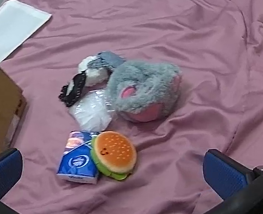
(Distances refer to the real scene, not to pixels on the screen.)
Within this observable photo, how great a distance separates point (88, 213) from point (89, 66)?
221 millimetres

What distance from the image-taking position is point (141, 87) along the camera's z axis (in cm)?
36.7

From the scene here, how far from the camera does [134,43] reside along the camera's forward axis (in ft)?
1.602

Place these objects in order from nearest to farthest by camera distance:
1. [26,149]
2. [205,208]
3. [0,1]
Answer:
[205,208], [26,149], [0,1]

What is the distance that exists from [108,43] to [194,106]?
0.224 meters

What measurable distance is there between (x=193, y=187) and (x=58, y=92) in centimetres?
27.8

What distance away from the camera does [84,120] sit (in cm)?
38.5

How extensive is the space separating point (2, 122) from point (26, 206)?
138 mm

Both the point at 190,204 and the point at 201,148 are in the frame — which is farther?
the point at 201,148

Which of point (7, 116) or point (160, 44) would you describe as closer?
point (7, 116)

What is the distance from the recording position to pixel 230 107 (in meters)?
0.352

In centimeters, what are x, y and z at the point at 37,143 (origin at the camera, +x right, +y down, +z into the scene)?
(-14.4, 5.8, 41.5)

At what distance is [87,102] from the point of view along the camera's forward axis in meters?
0.398

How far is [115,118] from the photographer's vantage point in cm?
39.9

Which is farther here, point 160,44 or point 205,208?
point 160,44

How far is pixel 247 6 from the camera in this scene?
0.465 m

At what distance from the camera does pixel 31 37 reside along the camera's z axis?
2.027ft

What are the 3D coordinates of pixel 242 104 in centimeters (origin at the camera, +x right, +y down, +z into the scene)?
(14.4, -0.1, 34.5)

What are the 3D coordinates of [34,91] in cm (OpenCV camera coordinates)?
(-17.7, -2.7, 49.2)

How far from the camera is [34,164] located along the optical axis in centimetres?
39.3

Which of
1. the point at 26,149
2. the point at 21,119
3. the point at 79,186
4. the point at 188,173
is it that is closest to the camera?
the point at 188,173

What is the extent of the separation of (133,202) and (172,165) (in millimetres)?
64

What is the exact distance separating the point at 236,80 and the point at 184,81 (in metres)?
0.078
